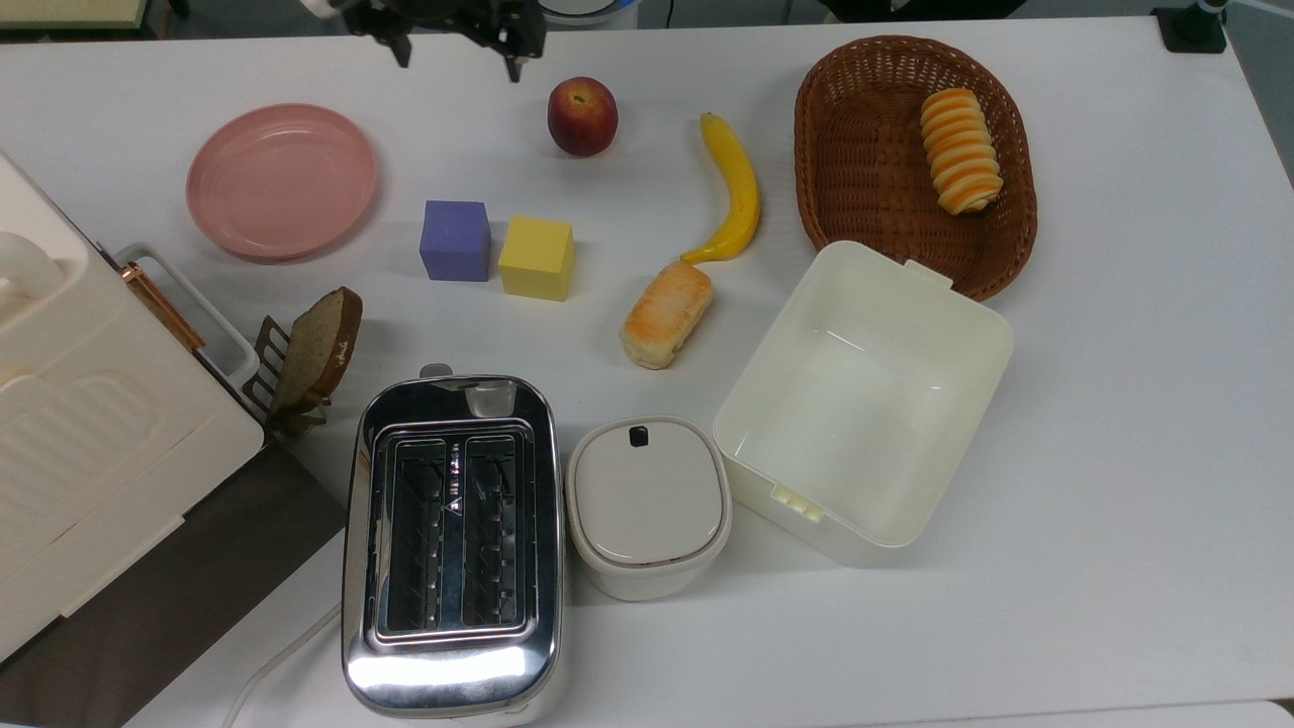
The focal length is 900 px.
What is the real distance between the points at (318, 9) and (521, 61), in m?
0.194
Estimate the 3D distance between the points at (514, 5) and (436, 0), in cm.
6.1
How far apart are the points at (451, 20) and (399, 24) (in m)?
0.046
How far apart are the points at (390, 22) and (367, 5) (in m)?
0.036
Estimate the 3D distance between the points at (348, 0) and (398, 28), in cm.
12.1
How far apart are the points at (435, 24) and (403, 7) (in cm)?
6.3
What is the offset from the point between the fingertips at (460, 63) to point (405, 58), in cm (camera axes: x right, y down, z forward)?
-4.4, -0.3, -0.4
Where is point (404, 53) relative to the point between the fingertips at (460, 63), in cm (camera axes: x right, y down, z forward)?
-4.3, -0.5, -0.9
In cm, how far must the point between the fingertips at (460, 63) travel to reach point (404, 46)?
4.5
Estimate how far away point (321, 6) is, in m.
0.547
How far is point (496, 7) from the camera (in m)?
0.650
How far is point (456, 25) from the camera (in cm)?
65.4
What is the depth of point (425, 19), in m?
0.620
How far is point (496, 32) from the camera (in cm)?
68.0
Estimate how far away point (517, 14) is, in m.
0.641
